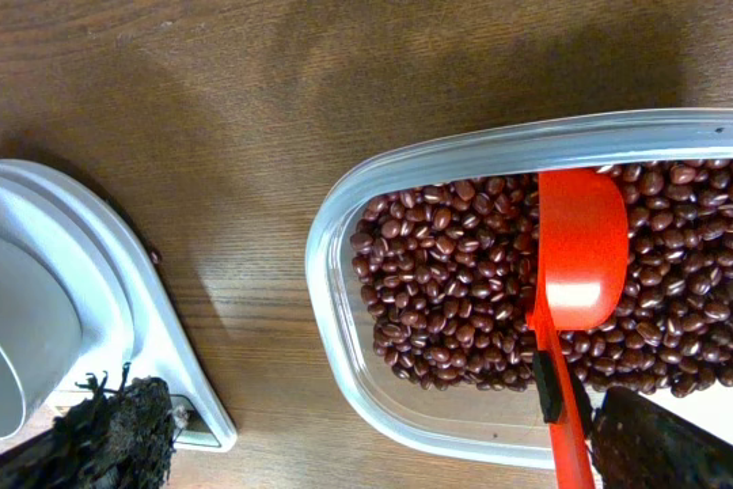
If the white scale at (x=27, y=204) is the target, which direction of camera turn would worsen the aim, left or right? right
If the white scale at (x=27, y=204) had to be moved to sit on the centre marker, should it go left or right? right
